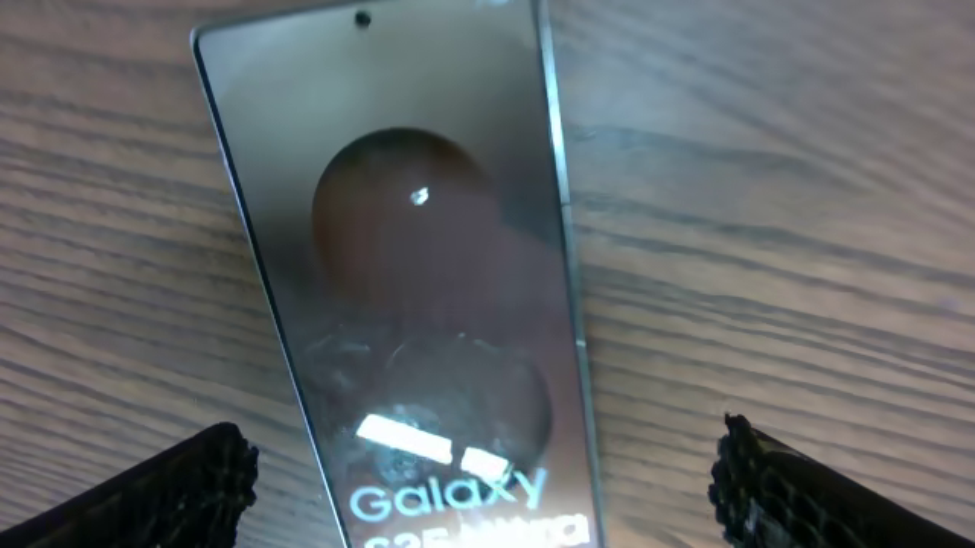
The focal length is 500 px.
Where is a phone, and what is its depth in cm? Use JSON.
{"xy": [384, 98], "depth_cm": 11.1}
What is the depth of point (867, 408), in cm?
15.2
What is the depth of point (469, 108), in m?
0.113
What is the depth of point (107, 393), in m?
0.140
